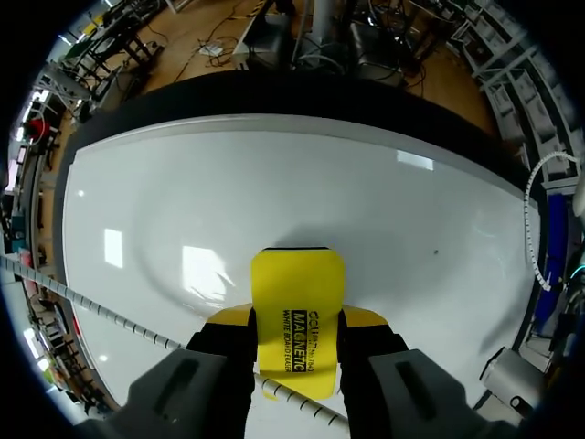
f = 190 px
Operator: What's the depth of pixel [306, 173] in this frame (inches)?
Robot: 5.4
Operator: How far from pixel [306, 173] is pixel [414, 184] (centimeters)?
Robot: 9.1
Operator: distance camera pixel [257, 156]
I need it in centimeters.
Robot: 13.7
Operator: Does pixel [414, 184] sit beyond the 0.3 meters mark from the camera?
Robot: No
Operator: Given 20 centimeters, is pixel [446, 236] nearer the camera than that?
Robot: Yes
